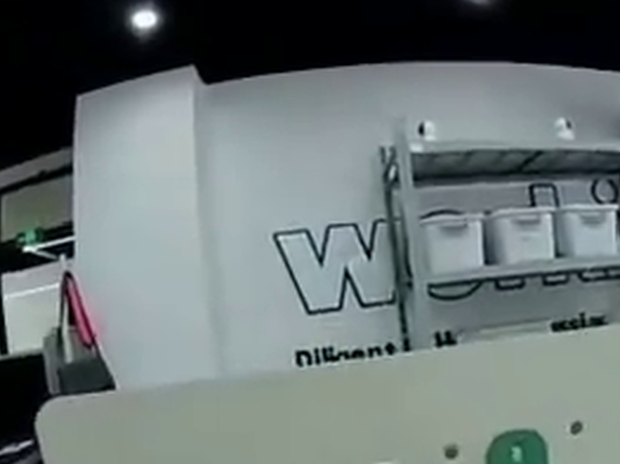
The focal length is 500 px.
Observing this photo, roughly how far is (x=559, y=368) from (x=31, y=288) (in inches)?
143.63

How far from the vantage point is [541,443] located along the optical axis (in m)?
0.159

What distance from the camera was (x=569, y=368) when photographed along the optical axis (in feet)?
0.539

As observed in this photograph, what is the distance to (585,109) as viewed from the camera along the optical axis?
2735 millimetres

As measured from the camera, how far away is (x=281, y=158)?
2.747 m

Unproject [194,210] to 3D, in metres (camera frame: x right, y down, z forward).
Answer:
(-0.570, -0.120, 2.429)

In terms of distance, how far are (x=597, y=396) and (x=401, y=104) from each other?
2.760m

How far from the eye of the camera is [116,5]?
247.3cm

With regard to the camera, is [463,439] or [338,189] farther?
[338,189]

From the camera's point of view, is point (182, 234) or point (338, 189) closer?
point (182, 234)

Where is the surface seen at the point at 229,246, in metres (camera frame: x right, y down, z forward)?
(-0.432, 0.065, 2.679)

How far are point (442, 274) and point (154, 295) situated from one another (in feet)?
4.479

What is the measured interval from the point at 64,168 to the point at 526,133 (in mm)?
3049

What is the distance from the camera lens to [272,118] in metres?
2.797

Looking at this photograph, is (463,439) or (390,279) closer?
(463,439)

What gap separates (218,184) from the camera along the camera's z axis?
274.4 cm

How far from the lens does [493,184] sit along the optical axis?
2.662 metres

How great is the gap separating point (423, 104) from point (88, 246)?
1963mm

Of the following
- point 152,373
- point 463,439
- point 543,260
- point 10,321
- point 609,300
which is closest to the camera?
point 463,439

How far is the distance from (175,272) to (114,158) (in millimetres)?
724

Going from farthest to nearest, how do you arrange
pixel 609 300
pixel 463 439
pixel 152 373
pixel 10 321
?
pixel 10 321, pixel 609 300, pixel 152 373, pixel 463 439

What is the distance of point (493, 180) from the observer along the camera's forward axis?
8.705 feet

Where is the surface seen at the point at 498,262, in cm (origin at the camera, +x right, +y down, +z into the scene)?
(81.3, 11.7, 205.5)
